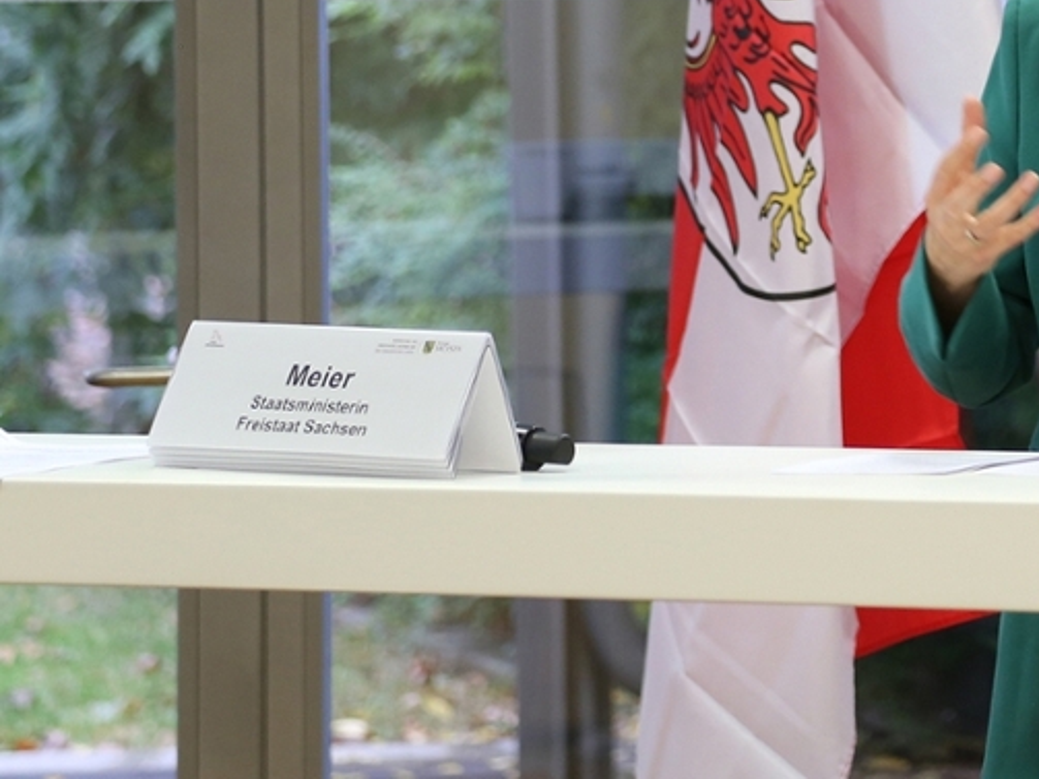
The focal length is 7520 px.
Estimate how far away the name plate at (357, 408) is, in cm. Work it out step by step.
Edge pixels: (162, 394), (511, 411)
Physical span ≈ 25.8 cm
Span in pixels = √((511 − 162)² + (411 − 394)²) = 349 px
Distance from the camera = focal length × physical span / span in pixels = 7520 × 25.8 / 349 = 555.9 cm
